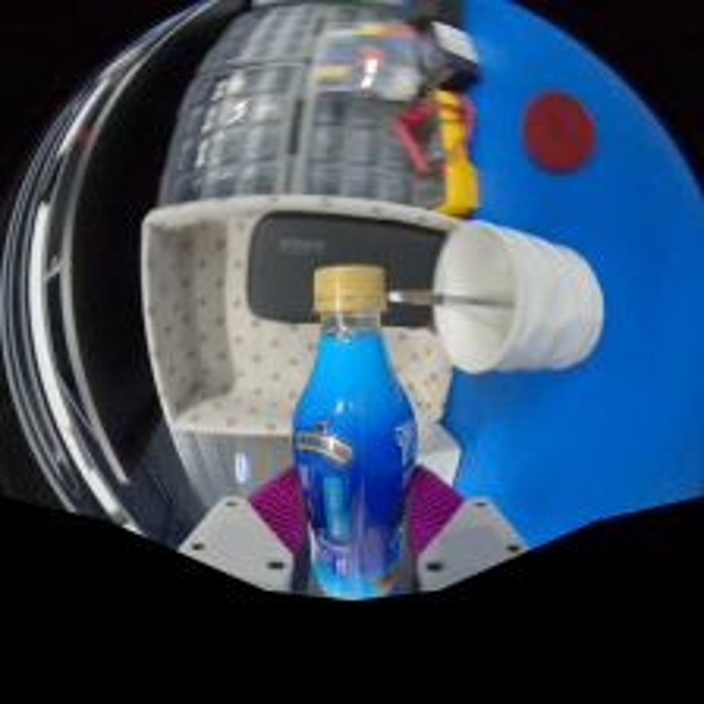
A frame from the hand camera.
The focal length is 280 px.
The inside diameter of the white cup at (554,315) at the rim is 7.6 cm.
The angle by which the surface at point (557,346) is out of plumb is 3°.
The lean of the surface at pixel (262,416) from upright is 4°.
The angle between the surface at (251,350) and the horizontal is 90°.
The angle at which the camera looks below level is 12°.
